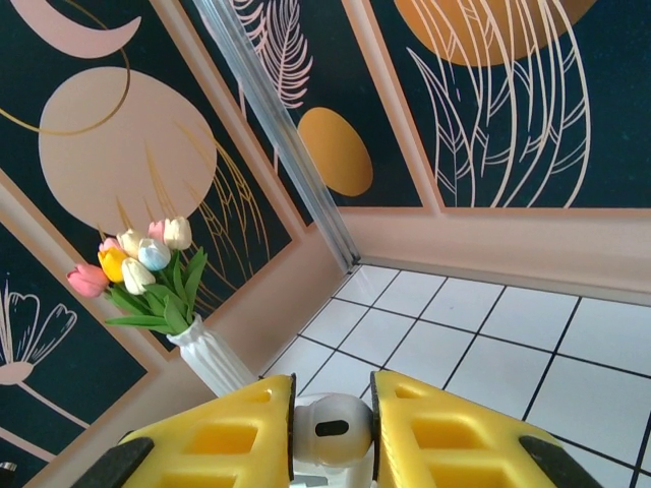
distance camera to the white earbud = 8.5 cm
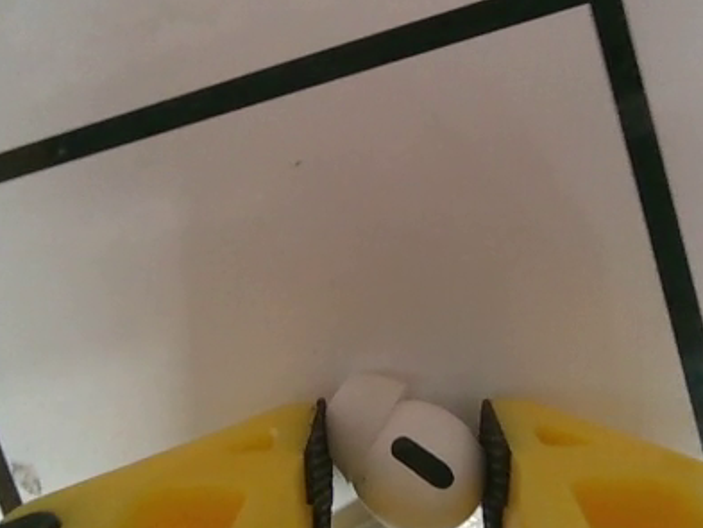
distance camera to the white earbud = 8.4 cm
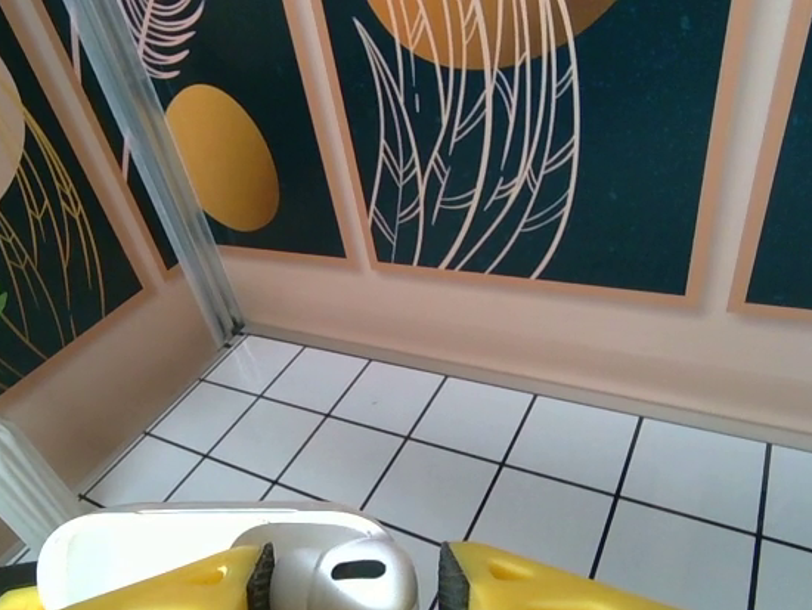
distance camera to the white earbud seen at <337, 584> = 8.8 cm
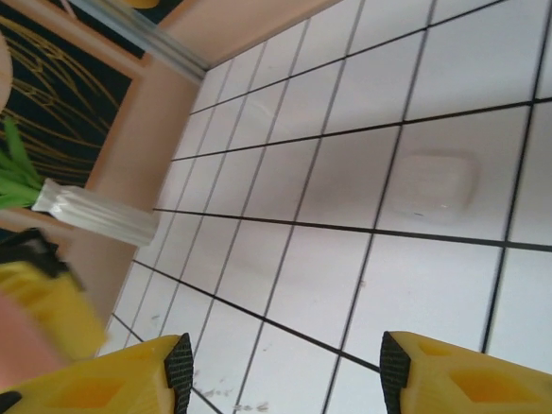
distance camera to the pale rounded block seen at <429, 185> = 26.3 cm
